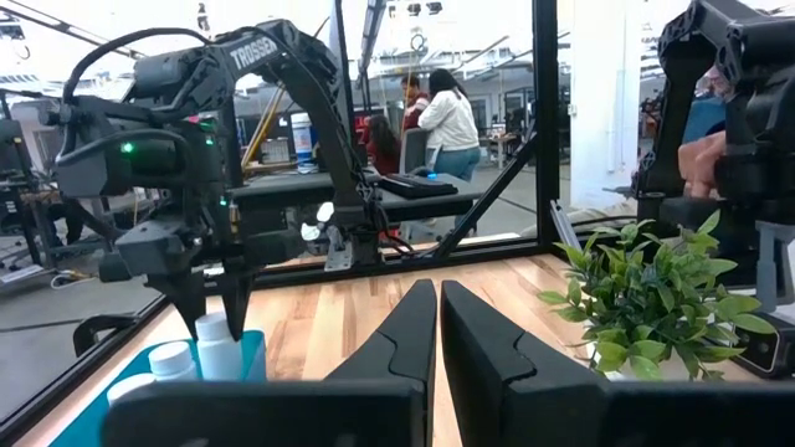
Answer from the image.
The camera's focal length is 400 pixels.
Input: After a quarter turn to the left, which edge would the bottle near 219,348 be closer to, the bottom or top?
Options: bottom | top
Output: bottom
Input: Sliding the camera sideways to get the bottle near 219,348 out of the shot quickest, which way should it move, left or right?
Options: right | left
Output: right
Input: If you counted objects on each side of the photo's vertical midline, which side's count, left or right, would include the teal basket near 90,416?
Options: left | right
Output: left
